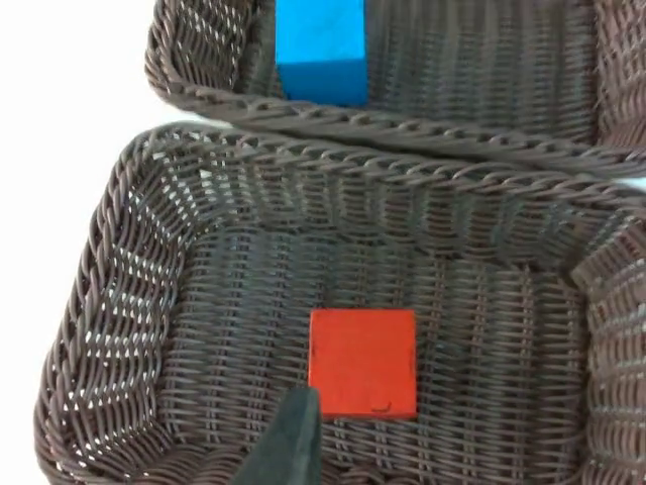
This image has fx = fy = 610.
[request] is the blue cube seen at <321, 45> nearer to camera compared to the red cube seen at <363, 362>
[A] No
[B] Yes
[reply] A
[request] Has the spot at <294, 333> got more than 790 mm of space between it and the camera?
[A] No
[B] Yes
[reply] A
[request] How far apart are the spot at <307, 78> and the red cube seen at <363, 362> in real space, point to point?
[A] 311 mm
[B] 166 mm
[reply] B
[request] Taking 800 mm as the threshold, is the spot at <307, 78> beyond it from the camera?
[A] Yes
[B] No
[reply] B
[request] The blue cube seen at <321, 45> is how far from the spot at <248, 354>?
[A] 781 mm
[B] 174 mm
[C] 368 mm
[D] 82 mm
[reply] B
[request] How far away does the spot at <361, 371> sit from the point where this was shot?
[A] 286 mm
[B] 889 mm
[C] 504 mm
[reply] A
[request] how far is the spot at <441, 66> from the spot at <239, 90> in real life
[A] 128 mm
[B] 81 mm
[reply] A
